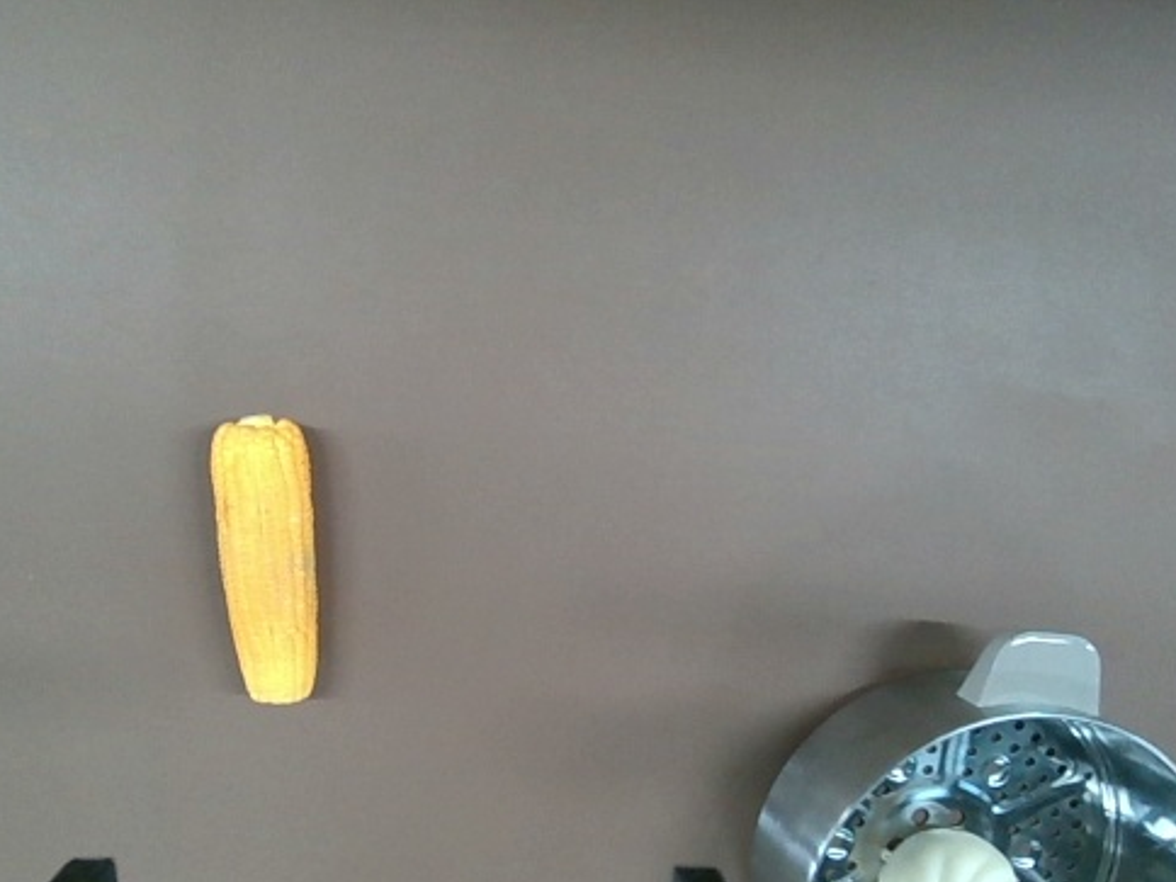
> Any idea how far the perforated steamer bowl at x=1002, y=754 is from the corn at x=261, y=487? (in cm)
46.8 cm
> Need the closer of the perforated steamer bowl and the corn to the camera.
the corn
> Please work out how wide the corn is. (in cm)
4.8 cm
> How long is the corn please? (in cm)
15.6 cm
